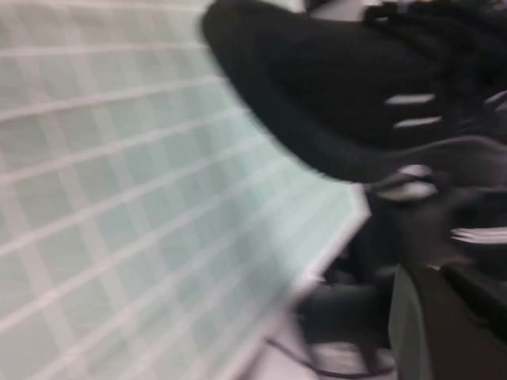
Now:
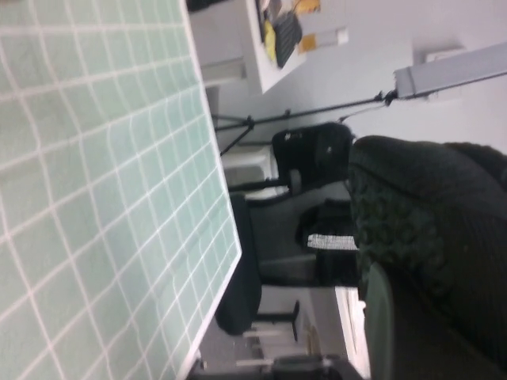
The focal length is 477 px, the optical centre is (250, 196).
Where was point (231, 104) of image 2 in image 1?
hidden
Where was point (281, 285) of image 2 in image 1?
hidden
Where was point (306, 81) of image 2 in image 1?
hidden
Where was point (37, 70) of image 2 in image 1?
[176, 29]
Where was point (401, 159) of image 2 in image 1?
moved
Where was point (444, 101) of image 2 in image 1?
out of view
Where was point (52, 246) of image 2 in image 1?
[192, 152]
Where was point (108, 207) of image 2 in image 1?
[235, 137]
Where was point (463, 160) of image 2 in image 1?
moved
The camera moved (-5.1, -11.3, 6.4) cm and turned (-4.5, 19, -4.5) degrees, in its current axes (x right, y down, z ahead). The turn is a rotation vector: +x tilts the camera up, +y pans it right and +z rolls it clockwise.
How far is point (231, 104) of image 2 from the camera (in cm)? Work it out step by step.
In image 1: hidden, so can't triangulate
Estimated depth ≈ 248.1 cm
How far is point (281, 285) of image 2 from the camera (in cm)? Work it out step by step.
In image 1: hidden, so can't triangulate
Estimated depth ≈ 200.0 cm
